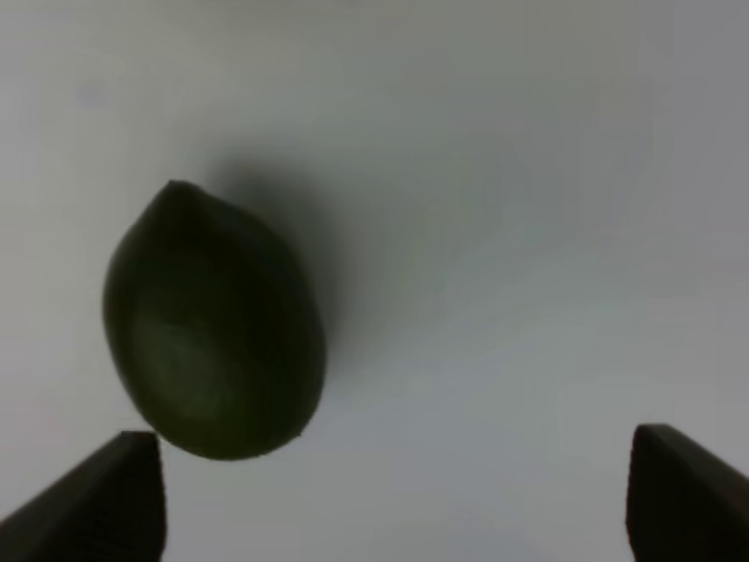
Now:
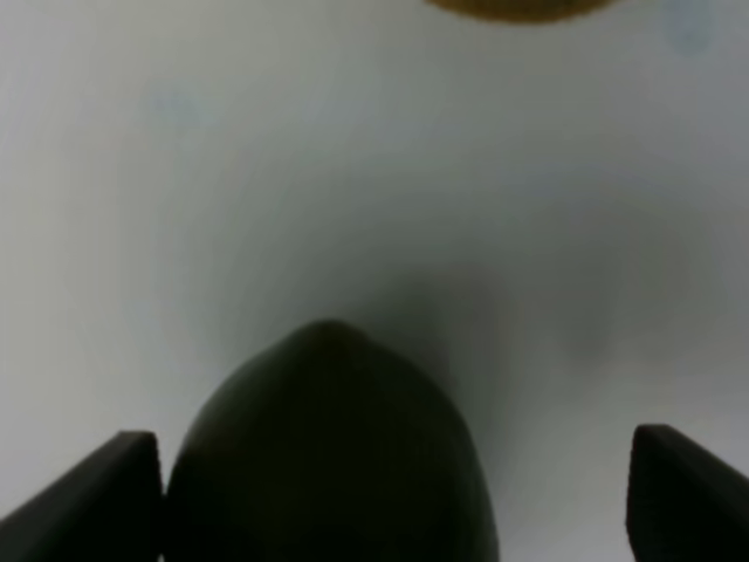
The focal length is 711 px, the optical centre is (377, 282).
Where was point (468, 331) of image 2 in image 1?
[306, 203]
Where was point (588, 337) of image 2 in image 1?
[386, 194]
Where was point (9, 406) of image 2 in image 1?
[6, 310]
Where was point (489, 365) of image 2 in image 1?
[326, 226]
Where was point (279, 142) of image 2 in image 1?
[153, 88]
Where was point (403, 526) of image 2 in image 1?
[227, 278]
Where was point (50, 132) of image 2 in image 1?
[9, 106]
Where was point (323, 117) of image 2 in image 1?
[178, 67]
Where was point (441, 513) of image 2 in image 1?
[257, 275]
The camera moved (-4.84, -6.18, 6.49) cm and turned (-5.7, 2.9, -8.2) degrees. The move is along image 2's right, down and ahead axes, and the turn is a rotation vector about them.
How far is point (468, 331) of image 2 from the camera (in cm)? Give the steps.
Match in image 1: (306, 203)
Lens distortion: small
With the camera's turn undone = (306, 203) rotated by (5.7, -2.9, 8.2) degrees = (285, 118)
Shift in y = 118 - 331 = -213 px
Pixels from centre = 118 - 282 = -164 px
Depth = (focal length * move down - pixels from centre * move ahead) / shift = (711 * (-6.18) - (-164) * 6.49) / (-213) = (-4393.98 - (-1064.36)) / (-213) = -3329.62 / (-213) = 15.6 cm
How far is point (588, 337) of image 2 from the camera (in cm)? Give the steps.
Match in image 1: (386, 194)
Lens distortion: small
With the camera's turn undone = (386, 194) rotated by (5.7, -2.9, 8.2) degrees = (368, 121)
Shift in x = 368 - 588 = -220 px
Pixels from centre = 368 - 377 = -9 px
Depth = (focal length * move right - pixels from centre * move ahead) / shift = (711 * (-4.84) - (-9) * 6.49) / (-220) = (-3441.24 - (-58.41)) / (-220) = -3382.83 / (-220) = 15.4 cm
